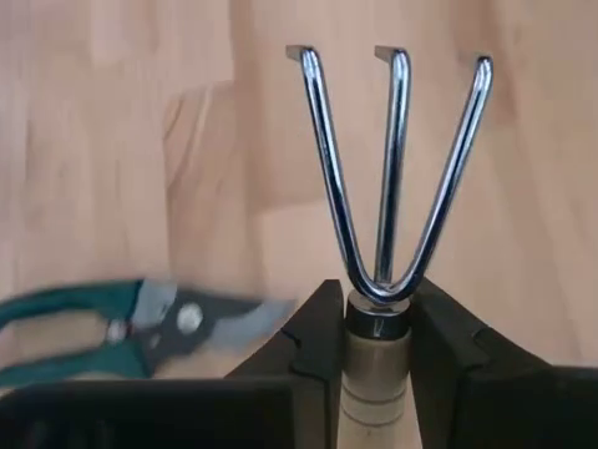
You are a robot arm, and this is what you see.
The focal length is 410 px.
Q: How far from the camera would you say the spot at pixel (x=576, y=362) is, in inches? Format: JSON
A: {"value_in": 6.2}
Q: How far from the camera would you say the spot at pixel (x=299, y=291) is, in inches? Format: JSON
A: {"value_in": 7.7}
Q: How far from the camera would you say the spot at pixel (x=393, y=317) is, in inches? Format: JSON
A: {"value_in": 3.4}
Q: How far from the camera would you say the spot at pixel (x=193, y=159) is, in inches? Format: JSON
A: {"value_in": 8.9}
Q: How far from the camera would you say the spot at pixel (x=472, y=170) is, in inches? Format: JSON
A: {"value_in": 7.3}
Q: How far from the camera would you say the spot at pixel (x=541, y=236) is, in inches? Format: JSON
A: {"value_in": 6.8}
